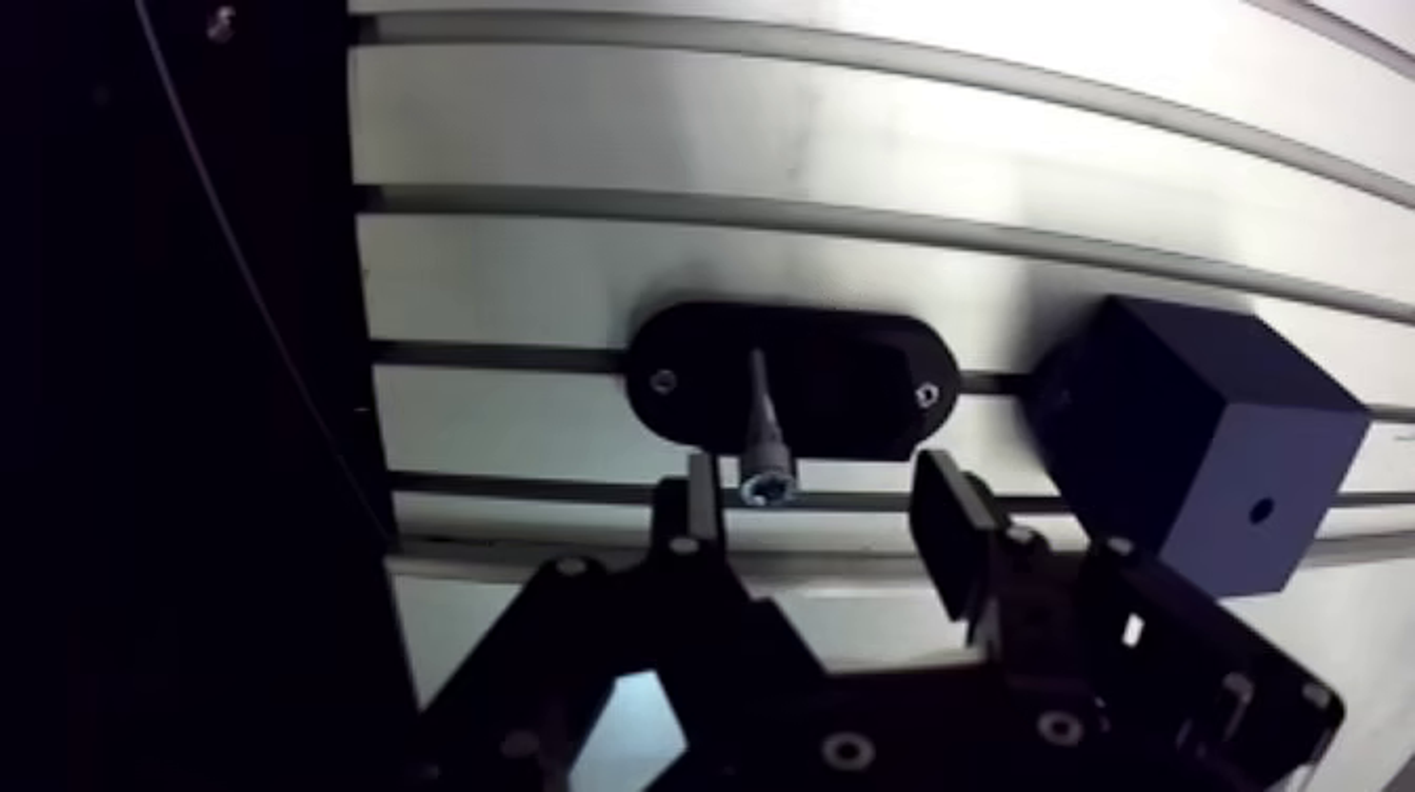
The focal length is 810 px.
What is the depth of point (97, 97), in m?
0.184
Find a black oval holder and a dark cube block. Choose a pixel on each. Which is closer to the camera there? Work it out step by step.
Black oval holder: pixel (843, 380), depth ≈ 23.6 cm
Dark cube block: pixel (1194, 430), depth ≈ 19.2 cm
Comparison: 19.2 < 23.6
Answer: dark cube block
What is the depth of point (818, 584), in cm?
28.4
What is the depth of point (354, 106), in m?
0.203
